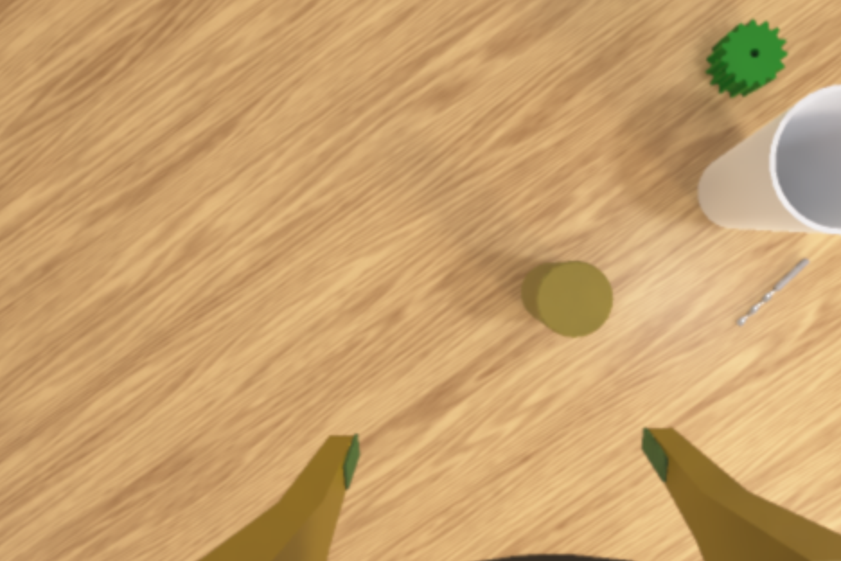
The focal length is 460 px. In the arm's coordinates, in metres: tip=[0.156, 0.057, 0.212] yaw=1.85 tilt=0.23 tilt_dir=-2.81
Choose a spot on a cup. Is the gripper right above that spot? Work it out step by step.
Cup: pixel (818, 166)
Spot straight below the gripper: (477, 326)
Gap right in the picture ≈ 0.247 m
Gap up in the picture ≈ 0.117 m
Picture right, in the arm's axes = (cos(yaw), sin(yaw)) = (cos(1.85), sin(1.85)) = (-0.276, 0.961)
Picture up, in the arm's axes = (-sin(yaw), cos(yaw)) = (-0.961, -0.276)
Move = gap right × picture right + gap up × picture up = 0.247 × (-0.276, 0.961) + 0.117 × (-0.961, -0.276) = (-0.181, 0.205) m
Goal = tip + move = (0.156, 0.057) + (-0.181, 0.205) = (-0.025, 0.262) m
Length of the move = √((-0.181)² + 0.205²) = 0.273 m
Lined up (within 0.02 m)? 0.273 ≥ 0.02, so no
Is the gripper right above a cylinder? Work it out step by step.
Cylinder: pixel (568, 297)
Spot straight below the gripper: (477, 326)
Gap right in the picture ≈ 0.057 m
Gap up in the picture ≈ 0.029 m
Picture right, in the arm's axes = (cos(yaw), sin(yaw)) = (cos(1.85), sin(1.85)) = (-0.276, 0.961)
Picture up, in the arm's axes = (-sin(yaw), cos(yaw)) = (-0.961, -0.276)
Move = gap right × picture right + gap up × picture up = 0.057 × (-0.276, 0.961) + 0.029 × (-0.961, -0.276) = (-0.044, 0.047) m
Goal = tip + move = (0.156, 0.057) + (-0.044, 0.047) = (0.112, 0.104) m
Length of the move = √((-0.044)² + 0.047²) = 0.064 m
Lined up (within 0.02 m)? 0.064 ≥ 0.02, so no
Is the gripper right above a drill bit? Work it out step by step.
Drill bit: pixel (775, 288)
Spot straight below the gripper: (477, 326)
Gap right in the picture ≈ 0.246 m
Gap up in the picture ≈ 0.027 m
Picture right, in the arm's axes = (cos(yaw), sin(yaw)) = (cos(1.85), sin(1.85)) = (-0.276, 0.961)
Picture up, in the arm's axes = (-sin(yaw), cos(yaw)) = (-0.961, -0.276)
Move = gap right × picture right + gap up × picture up = 0.246 × (-0.276, 0.961) + 0.027 × (-0.961, -0.276) = (-0.094, 0.229) m
Goal = tip + move = (0.156, 0.057) + (-0.094, 0.229) = (0.062, 0.286) m
Length of the move = √((-0.094)² + 0.229²) = 0.248 m
Lined up (within 0.02 m)? 0.248 ≥ 0.02, so no
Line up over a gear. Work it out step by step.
Gear: pixel (746, 58)
Spot straight below the gripper: (477, 326)
Gap right in the picture ≈ 0.210 m
Gap up in the picture ≈ 0.206 m
Picture right, in the arm's axes = (cos(yaw), sin(yaw)) = (cos(1.85), sin(1.85)) = (-0.276, 0.961)
Picture up, in the arm's axes = (-sin(yaw), cos(yaw)) = (-0.961, -0.276)
Move = gap right × picture right + gap up × picture up = 0.210 × (-0.276, 0.961) + 0.206 × (-0.961, -0.276) = (-0.256, 0.145) m
Goal = tip + move = (0.156, 0.057) + (-0.256, 0.145) = (-0.100, 0.202) m
Length of the move = √((-0.256)² + 0.145²) = 0.294 m
Already lined up (within 0.02 m)? 0.294 ≥ 0.02, so no
